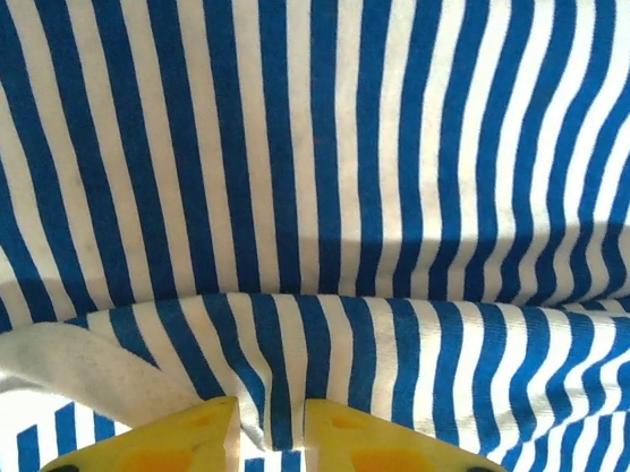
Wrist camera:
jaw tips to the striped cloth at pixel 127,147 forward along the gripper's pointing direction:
2cm.
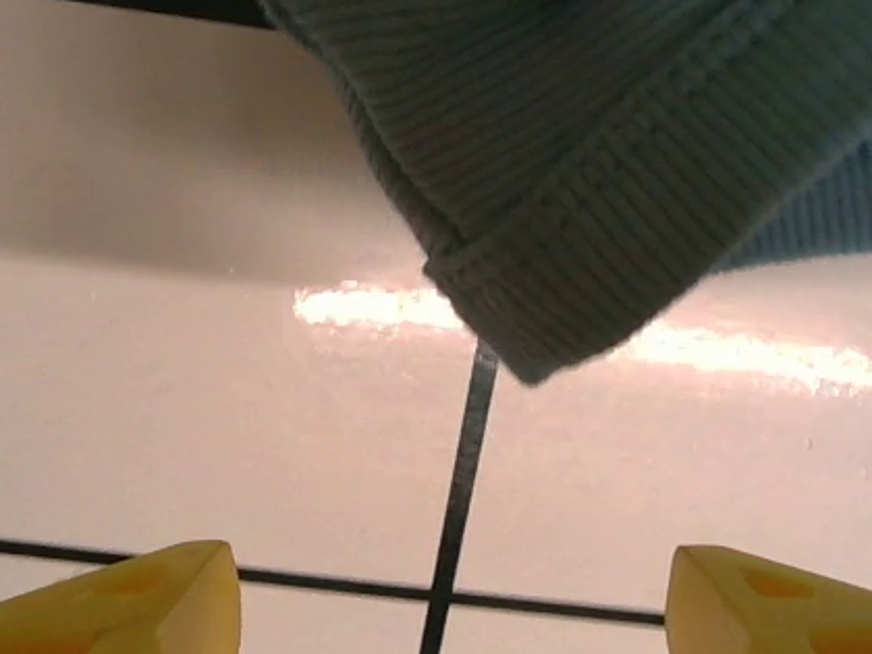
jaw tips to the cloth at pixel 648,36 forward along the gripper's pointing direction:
3cm.
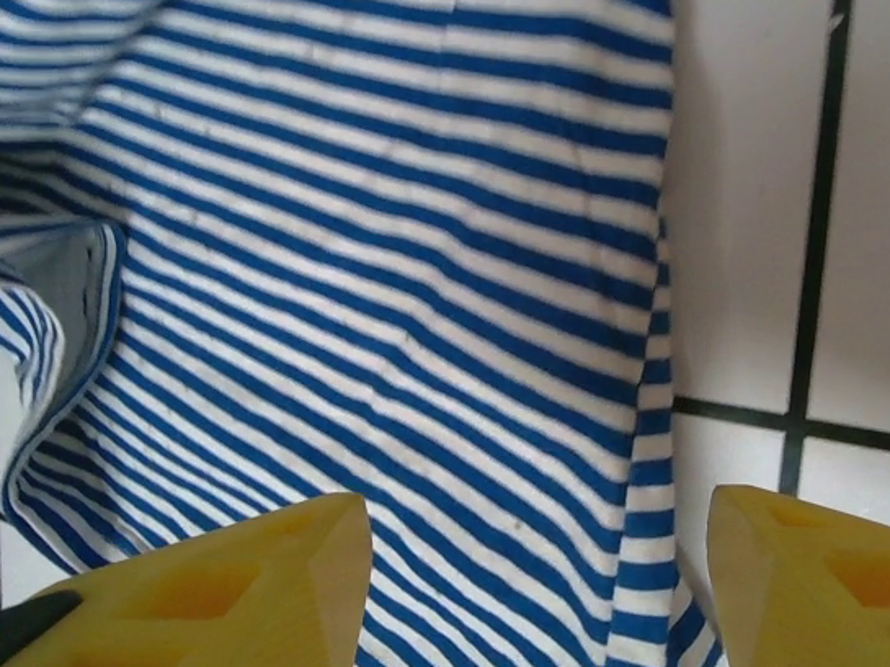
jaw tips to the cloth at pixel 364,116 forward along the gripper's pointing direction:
10cm.
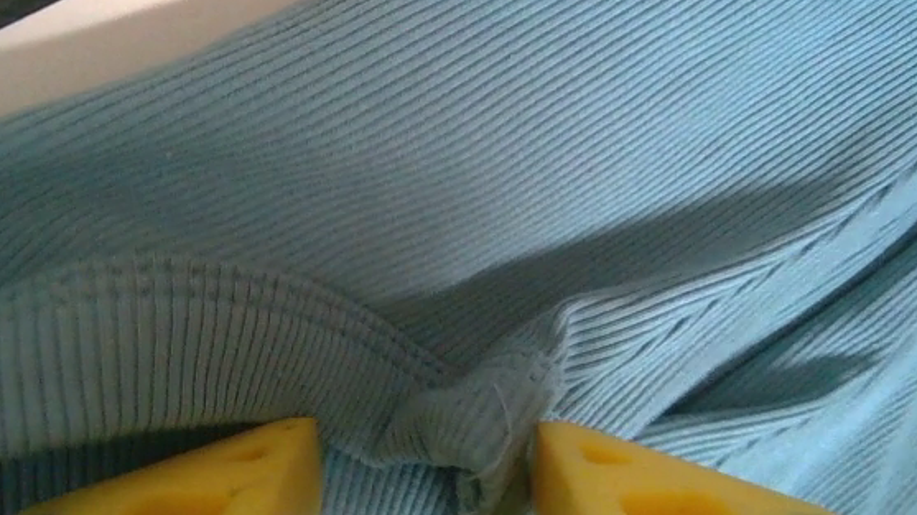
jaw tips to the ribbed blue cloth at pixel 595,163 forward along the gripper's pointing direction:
3cm.
